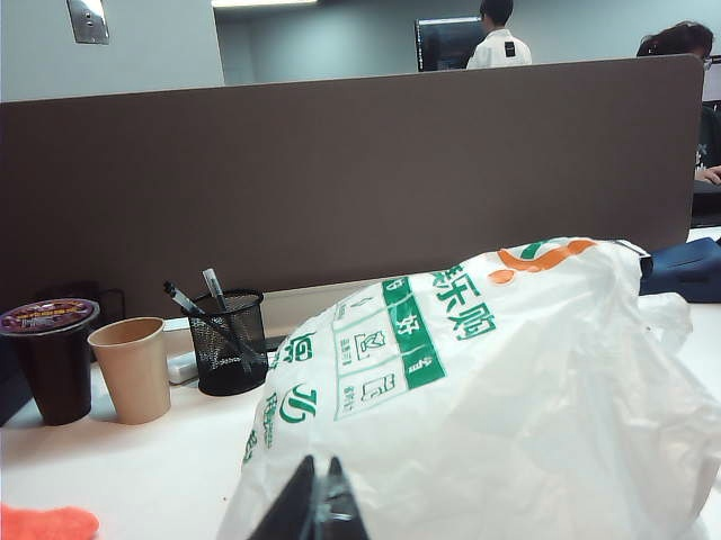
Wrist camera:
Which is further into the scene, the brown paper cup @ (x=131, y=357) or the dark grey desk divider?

The dark grey desk divider.

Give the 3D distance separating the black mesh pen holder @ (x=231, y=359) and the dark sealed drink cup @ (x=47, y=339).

180 mm.

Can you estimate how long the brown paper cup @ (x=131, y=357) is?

110 mm.

